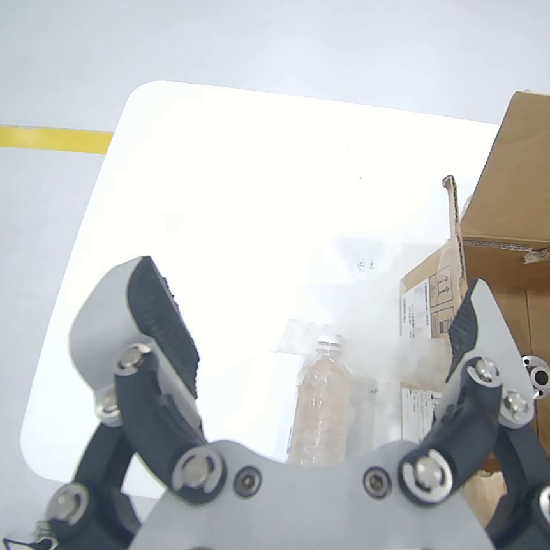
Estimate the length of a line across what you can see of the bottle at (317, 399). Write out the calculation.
True size: about 6.2 cm
Edge pixels: (297, 397), (349, 403)
Apparent size = sqrt((349 - 297)^2 + (403 - 397)^2) = 52 px
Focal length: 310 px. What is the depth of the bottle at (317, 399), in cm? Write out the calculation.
Distance = focal length * true size / apparent size = 310 * 6.2 / 52 = 37.0 cm
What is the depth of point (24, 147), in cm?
113.2
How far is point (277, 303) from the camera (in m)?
0.410
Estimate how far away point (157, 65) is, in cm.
125.7
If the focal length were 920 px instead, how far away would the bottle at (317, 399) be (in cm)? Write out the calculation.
Distance = focal length * true size / apparent size = 920 * 6.2 / 52 = 109.7 cm
